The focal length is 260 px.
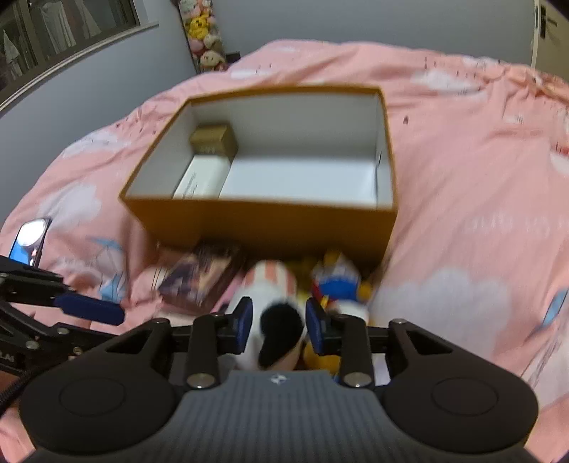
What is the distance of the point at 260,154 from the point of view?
42.7 centimetres

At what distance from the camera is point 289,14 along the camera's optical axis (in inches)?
56.97

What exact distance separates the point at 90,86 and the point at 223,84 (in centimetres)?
113.2

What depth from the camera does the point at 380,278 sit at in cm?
24.4

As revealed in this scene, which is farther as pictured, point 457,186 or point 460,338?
point 457,186

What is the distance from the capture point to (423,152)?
0.982 ft

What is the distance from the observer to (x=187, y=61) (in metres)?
1.736

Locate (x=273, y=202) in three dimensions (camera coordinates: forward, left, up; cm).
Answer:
(22.1, 0.5, 3.1)

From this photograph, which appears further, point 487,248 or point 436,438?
point 487,248

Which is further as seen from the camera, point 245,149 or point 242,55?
point 242,55

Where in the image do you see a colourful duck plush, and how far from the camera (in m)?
(338,278), 0.240 m

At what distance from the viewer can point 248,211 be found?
0.240 metres

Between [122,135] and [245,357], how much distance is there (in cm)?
65.6

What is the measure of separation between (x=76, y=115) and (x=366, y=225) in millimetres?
1601

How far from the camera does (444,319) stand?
166 millimetres

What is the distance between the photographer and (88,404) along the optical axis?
37 mm

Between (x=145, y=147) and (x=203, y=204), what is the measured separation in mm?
282

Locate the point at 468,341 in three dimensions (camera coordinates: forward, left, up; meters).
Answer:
(0.143, -0.133, -0.071)
